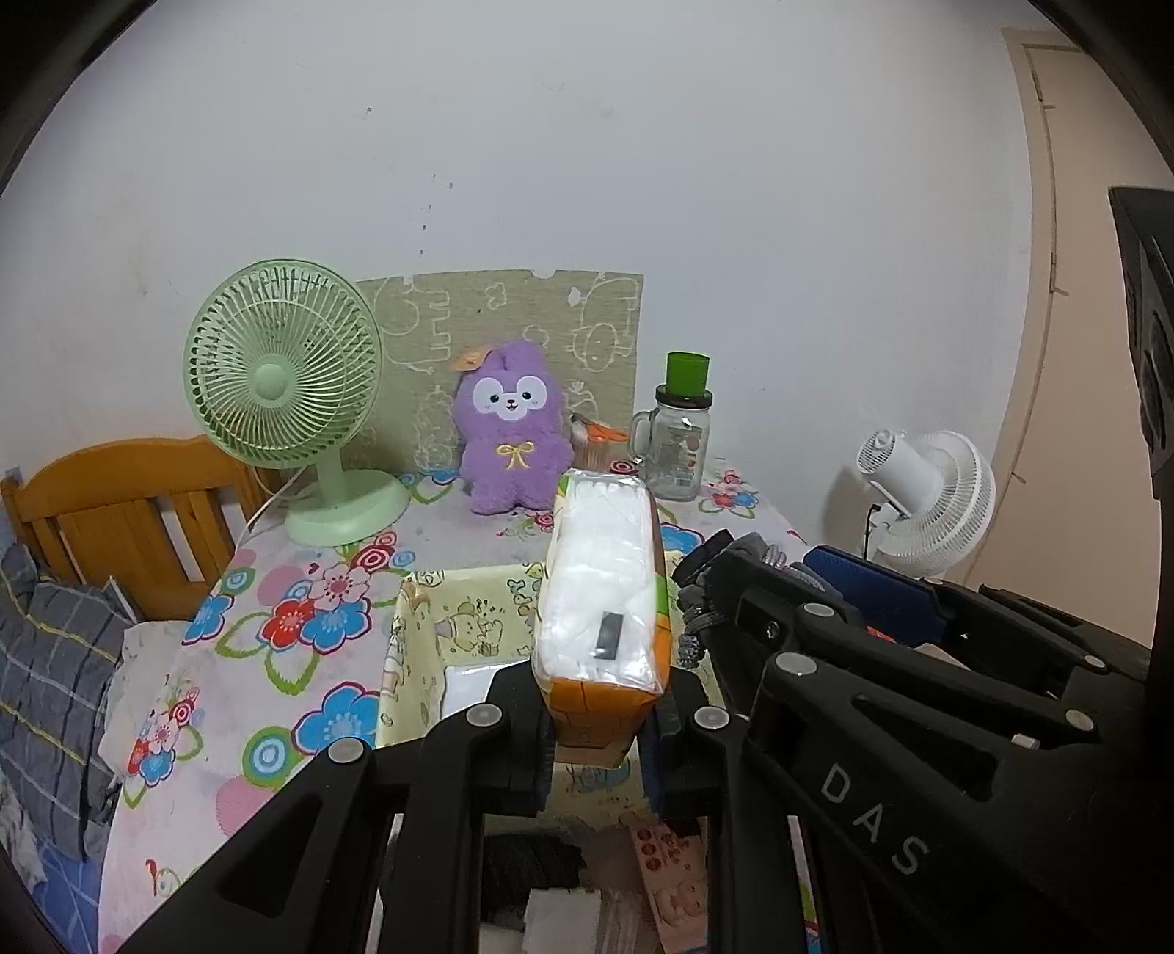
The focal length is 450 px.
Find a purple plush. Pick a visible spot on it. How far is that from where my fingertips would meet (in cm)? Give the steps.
Where the fingertips would meet: pixel (590, 630), depth: about 13.1 cm
Purple plush: pixel (507, 409), depth: about 52.3 cm
Forward = object depth - fingertip depth = 52.3 - 13.1 = 39.2 cm
Right of the fingertips: about -10.0 cm
Down from the fingertips: about -15.8 cm
Straight-line distance = sqrt(forward^2 + right^2 + down^2) = sqrt(39.2^2 + (-10.0)^2 + (-15.8)^2) = 43.4 cm
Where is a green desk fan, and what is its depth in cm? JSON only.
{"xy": [283, 356], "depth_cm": 31.7}
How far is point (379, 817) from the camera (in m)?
0.06
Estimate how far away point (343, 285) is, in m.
0.32
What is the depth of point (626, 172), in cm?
48.5
